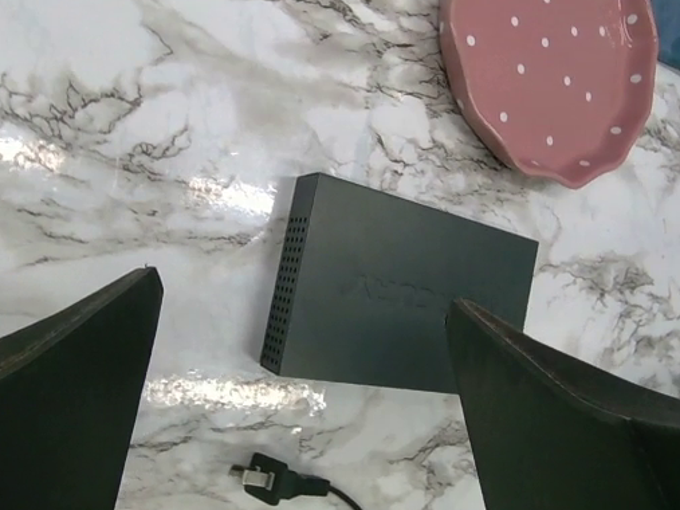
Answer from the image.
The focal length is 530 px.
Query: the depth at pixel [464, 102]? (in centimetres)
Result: 30.8 centimeters
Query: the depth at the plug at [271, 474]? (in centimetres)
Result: 25.3 centimeters
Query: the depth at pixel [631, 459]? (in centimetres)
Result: 6.3 centimeters
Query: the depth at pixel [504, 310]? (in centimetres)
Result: 31.8 centimeters
